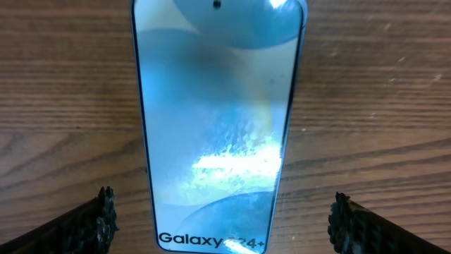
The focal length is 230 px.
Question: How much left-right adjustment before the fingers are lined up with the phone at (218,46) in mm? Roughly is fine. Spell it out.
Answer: left two millimetres

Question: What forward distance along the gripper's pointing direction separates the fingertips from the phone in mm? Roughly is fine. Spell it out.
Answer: thirty-five millimetres

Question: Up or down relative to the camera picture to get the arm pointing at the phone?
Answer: up

